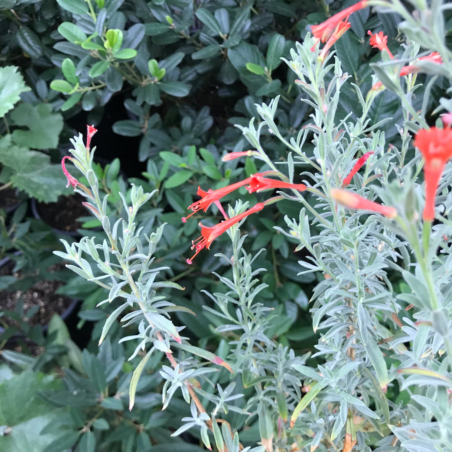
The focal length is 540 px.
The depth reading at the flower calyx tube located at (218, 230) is 24.1 cm.
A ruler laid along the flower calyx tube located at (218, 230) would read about 4.3 cm.
